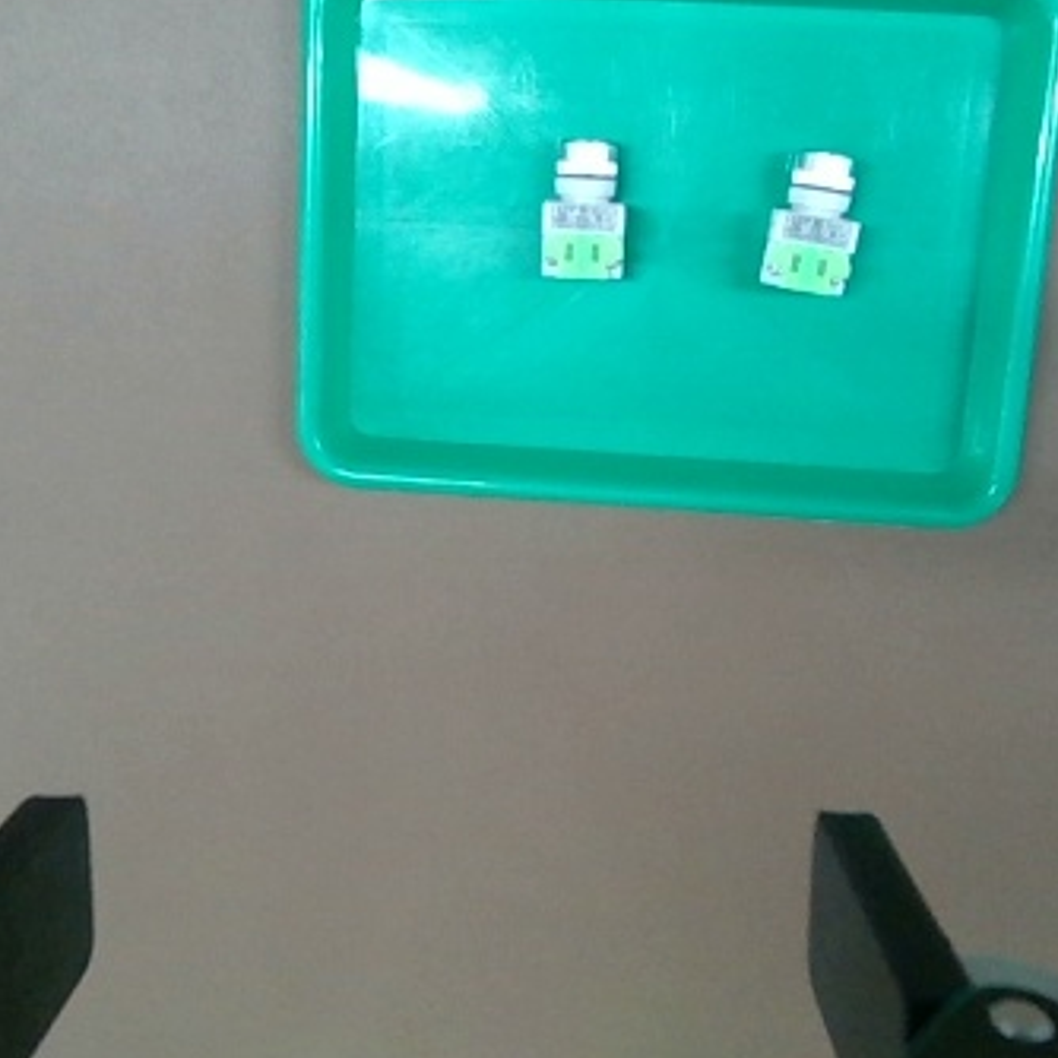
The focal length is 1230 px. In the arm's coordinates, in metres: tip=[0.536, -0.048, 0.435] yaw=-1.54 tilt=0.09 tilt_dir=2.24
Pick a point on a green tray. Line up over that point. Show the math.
Green tray: at (692, 388)
Going straight down, the gripper lands at: (574, 418)
Gap right in the image ≈ 0.057 m
Gap up in the image ≈ 0.014 m
Image right, in the arm's axes = (cos(yaw), sin(yaw)) = (cos(-1.54), sin(-1.54)) = (0.031, -1.000)
Image up, in the arm's axes = (-sin(yaw), cos(yaw)) = (1.000, 0.031)
Move = gap right * image right + gap up * image up = 0.057 * (0.031, -1.000) + 0.014 * (1.000, 0.031) = (0.016, -0.057) m
Target = tip + move = (0.536, -0.048) + (0.016, -0.057) = (0.552, -0.105) m
Length of the move = sqrt(0.016^2 + (-0.057)^2) = 0.059 m
Already lined up (within 0.02 m)? 0.059 >= 0.02, so no
